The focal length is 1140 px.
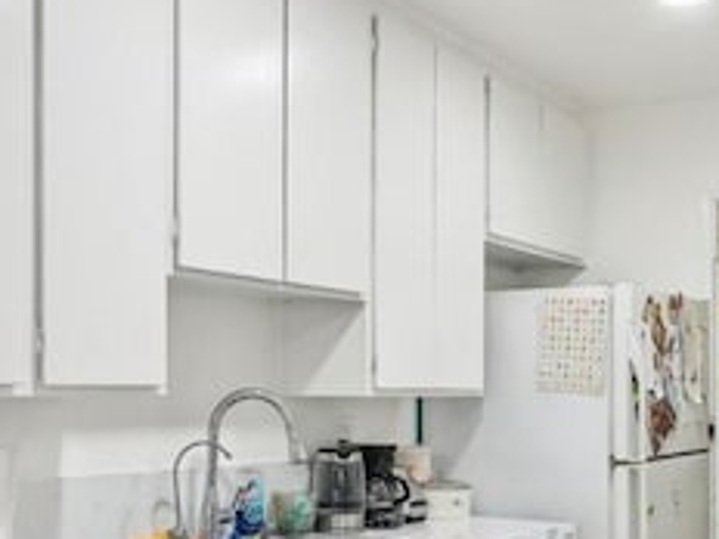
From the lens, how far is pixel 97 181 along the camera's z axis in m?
2.27

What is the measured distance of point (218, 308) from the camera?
3.05 meters

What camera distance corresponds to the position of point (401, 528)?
10.8ft

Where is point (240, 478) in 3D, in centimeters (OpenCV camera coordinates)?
(-32, 57, 305)

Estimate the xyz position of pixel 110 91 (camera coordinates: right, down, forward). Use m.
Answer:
(-0.49, -0.35, 2.31)

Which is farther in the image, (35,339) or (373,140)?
(373,140)

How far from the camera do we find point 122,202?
91.4 inches

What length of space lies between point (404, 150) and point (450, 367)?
2.16 feet

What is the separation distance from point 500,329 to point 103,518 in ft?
5.16

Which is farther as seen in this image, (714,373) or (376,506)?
(714,373)

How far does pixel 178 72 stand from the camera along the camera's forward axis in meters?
2.50

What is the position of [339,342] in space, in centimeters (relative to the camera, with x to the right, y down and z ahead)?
(-6, 21, 315)

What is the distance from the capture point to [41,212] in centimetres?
215

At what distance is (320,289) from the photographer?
292 cm

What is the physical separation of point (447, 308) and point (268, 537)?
888 millimetres

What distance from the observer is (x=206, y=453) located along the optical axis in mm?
2945

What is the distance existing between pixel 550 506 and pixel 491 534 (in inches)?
17.7

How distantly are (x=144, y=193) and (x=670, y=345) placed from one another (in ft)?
6.84

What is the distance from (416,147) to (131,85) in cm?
116

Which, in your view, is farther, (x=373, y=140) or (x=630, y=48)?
(x=630, y=48)

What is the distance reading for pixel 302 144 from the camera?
2.87m

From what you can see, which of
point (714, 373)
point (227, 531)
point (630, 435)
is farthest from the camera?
point (714, 373)

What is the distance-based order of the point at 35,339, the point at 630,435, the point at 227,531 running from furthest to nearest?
the point at 630,435 > the point at 227,531 > the point at 35,339
